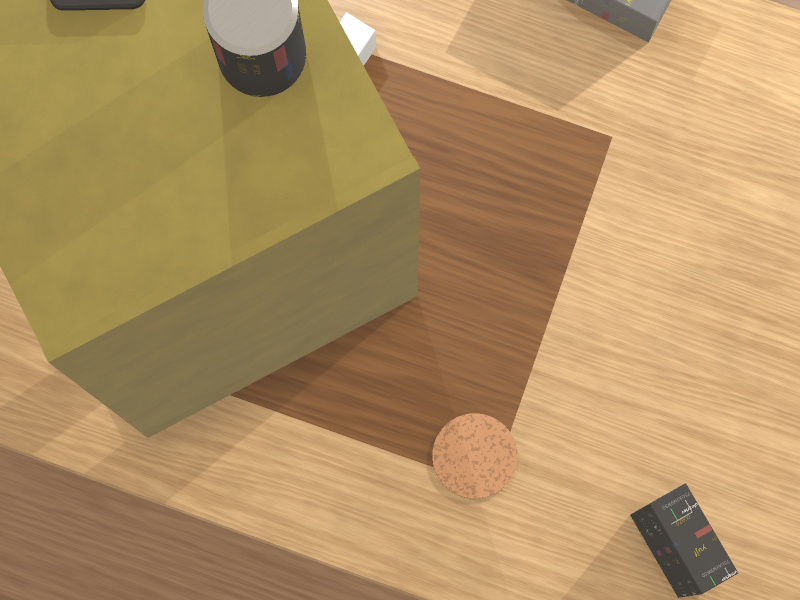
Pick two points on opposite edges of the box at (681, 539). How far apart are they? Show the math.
True size ~ 9.3 cm
Edges: (658, 499), (710, 588)
Size in the image = sqrt((710 - 658)**2 + (588 - 499)**2) = 103 px
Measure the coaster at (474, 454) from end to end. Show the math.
True size ~ 8.5 cm
Edges: (474, 413), (474, 498)
Size in the image = 498 - 413 = 85 px
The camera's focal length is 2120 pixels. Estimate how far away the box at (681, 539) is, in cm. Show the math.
Depth = focal length * true size / size in the image = 2120 * 9.3 / 103 = 191.4 cm
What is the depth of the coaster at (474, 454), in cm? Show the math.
Depth = focal length * true size / size in the image = 2120 * 8.5 / 85 = 212.0 cm
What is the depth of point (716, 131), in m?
2.17
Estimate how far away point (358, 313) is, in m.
2.06
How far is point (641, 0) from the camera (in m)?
2.12
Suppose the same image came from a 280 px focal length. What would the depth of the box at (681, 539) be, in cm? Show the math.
Depth = focal length * true size / size in the image = 280 * 9.3 / 103 = 25.3 cm
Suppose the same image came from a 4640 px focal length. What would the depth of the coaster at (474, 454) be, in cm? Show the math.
Depth = focal length * true size / size in the image = 4640 * 8.5 / 85 = 464.0 cm
